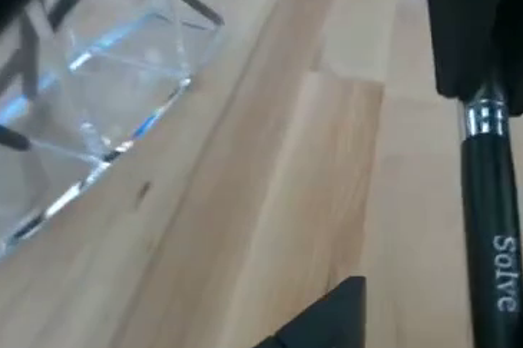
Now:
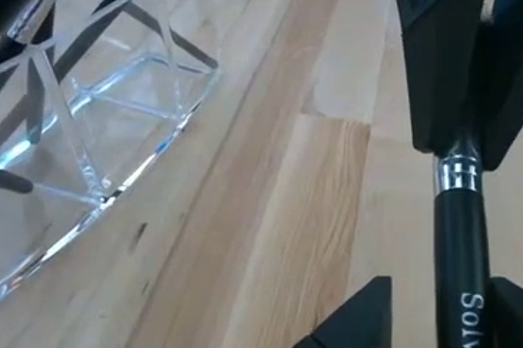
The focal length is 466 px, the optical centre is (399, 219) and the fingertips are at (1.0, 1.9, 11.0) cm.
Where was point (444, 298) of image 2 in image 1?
[474, 241]
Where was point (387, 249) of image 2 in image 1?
[403, 211]
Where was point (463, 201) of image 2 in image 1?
[491, 146]
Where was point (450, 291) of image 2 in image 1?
[481, 234]
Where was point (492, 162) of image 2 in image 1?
[518, 107]
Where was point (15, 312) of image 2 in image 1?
[13, 272]
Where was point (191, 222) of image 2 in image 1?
[196, 181]
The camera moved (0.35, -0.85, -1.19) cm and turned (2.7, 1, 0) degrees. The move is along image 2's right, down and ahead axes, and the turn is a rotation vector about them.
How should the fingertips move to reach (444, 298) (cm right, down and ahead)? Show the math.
Match in image 1: (474, 241)
Lens distortion: small
With the camera's turn undone = (474, 241) rotated by (-2.7, -1, 0) degrees = (466, 263)
Disparity in y = 263 - 298 = -35 px
Pixels from centre = 263 - 219 = 44 px
Depth = (focal length * move down - pixels from centre * move ahead) / disparity = (466 * (-0.85) - 44 * (-1.19)) / (-35) = (-396.1 - (-52.36)) / (-35) = -343.74 / (-35) = 9.8 cm
Right of the camera = (x - centre x) * depth / focal length = (444 - 399) * 9.8 / 466 = 0.9 cm
Down from the camera = (y - centre y) * depth / focal length = (298 - 219) * 9.8 / 466 = 1.7 cm
Offset = (right, down, depth) - fingertips = (0.9, 1.7, 9.8) - (1.0, 1.9, 11.0) = (-0.1, -0.2, -1.2) cm
Would closing now pinch that exact spot? yes
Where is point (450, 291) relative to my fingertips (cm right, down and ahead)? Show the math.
Match in image 1: (481, 234)
Lens distortion: small
With the camera's turn undone = (481, 234) rotated by (-2.7, -1, 0) degrees = (473, 256)
Disparity in y = 256 - 291 = -35 px
Pixels from centre = 256 - 219 = 37 px
Depth = (focal length * move down - pixels from centre * move ahead) / disparity = (466 * (-0.85) - 37 * (-1.19)) / (-35) = (-396.1 - (-44.03)) / (-35) = -352.07 / (-35) = 10.1 cm
Right of the camera = (x - centre x) * depth / focal length = (450 - 399) * 10.1 / 466 = 1.1 cm
Down from the camera = (y - centre y) * depth / focal length = (291 - 219) * 10.1 / 466 = 1.6 cm
Offset = (right, down, depth) - fingertips = (1.1, 1.6, 10.1) - (1.0, 1.9, 11.0) = (0.1, -0.3, -0.9) cm
Would closing now pinch that exact spot? yes
